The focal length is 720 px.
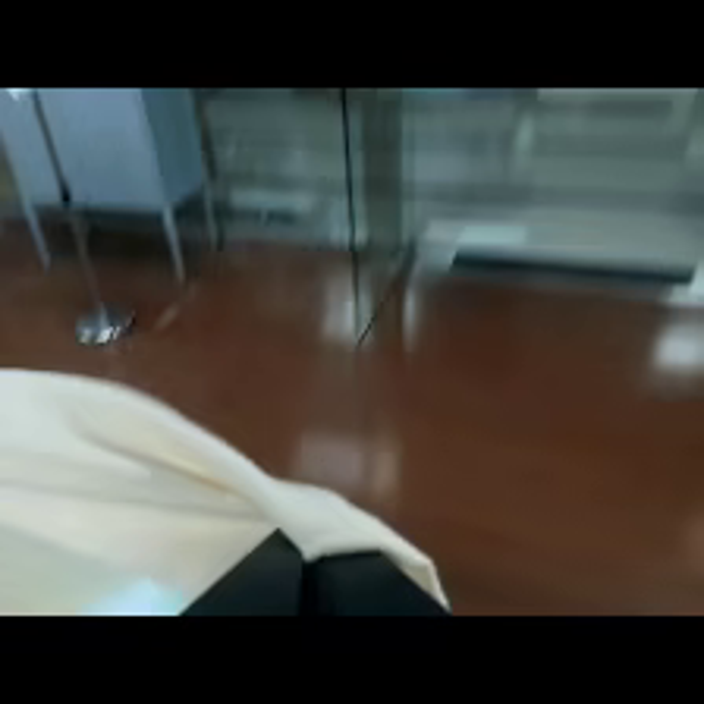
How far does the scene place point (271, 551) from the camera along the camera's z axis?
6.42 inches

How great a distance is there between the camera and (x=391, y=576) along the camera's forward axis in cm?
14.9

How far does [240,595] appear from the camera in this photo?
0.453 feet
